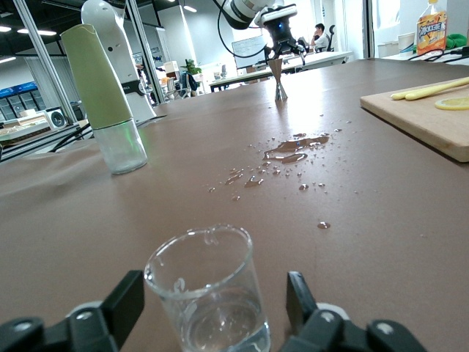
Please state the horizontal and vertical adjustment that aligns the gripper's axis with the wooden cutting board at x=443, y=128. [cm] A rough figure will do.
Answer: Right by 24 cm, then up by 10 cm
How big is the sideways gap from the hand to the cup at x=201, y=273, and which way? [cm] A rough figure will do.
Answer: Left by 1 cm
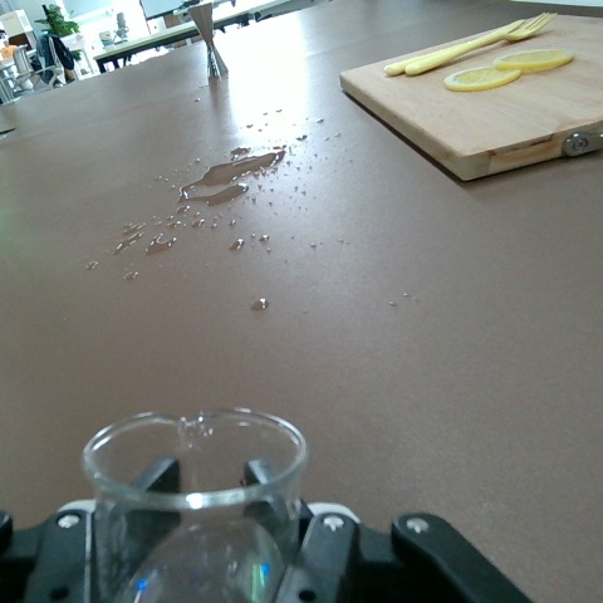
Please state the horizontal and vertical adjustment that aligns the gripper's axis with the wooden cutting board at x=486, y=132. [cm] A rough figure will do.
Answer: Right by 17 cm, then up by 15 cm
